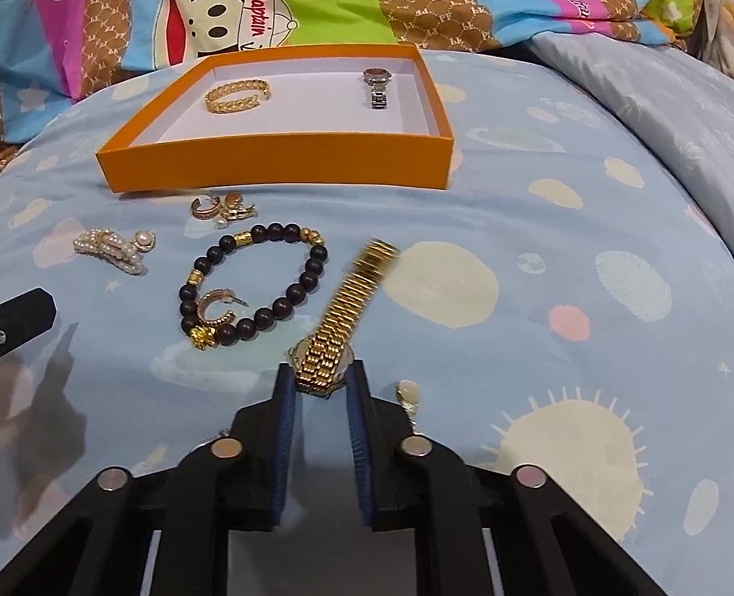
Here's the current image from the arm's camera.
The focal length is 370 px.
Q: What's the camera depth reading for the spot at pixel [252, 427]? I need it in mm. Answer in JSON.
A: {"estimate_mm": 87}
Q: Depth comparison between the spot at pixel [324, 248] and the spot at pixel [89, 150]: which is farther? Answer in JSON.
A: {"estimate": "spot at pixel [89, 150]"}
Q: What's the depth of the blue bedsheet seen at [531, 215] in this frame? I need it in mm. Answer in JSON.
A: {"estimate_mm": 185}
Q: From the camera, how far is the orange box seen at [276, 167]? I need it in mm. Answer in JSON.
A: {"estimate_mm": 183}
